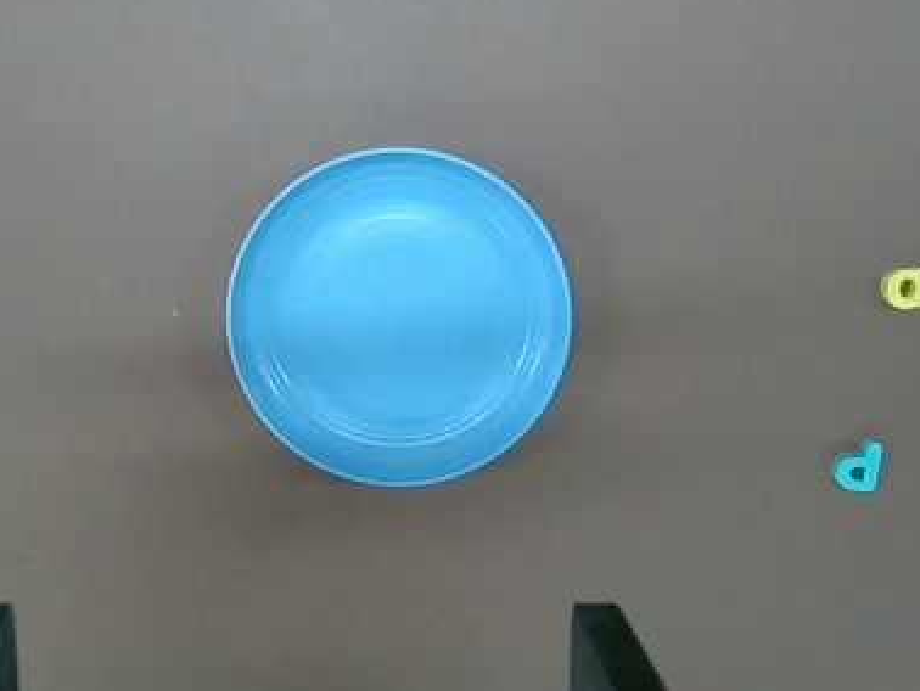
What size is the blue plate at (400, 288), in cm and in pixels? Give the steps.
Real size ≈ 19.7 cm
Opposite edges: (227, 317), (570, 317)
Apparent size = 570 − 227 = 343 px
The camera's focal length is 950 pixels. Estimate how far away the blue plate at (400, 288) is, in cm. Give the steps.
Depth = focal length × real size / apparent size = 950 × 19.7 / 343 = 54.6 cm
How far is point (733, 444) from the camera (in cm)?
57.1
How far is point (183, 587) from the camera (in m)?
0.590
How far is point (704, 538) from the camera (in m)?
0.580
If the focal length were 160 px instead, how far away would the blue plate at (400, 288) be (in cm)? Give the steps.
Depth = focal length × real size / apparent size = 160 × 19.7 / 343 = 9.2 cm
